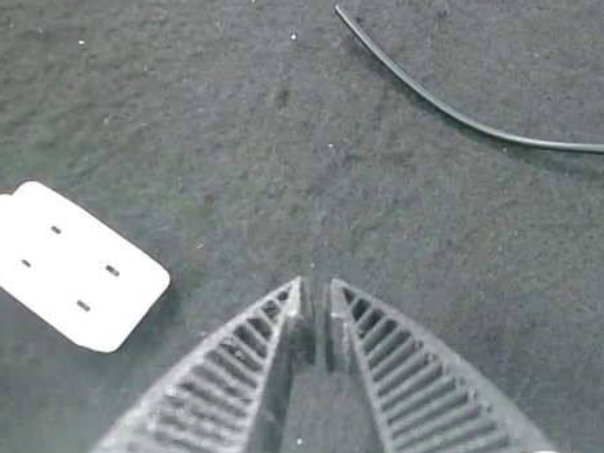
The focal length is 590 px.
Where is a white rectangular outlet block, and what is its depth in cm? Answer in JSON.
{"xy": [71, 263], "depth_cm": 16.4}
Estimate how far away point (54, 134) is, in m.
0.199
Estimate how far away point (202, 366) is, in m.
0.099
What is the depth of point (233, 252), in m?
0.186
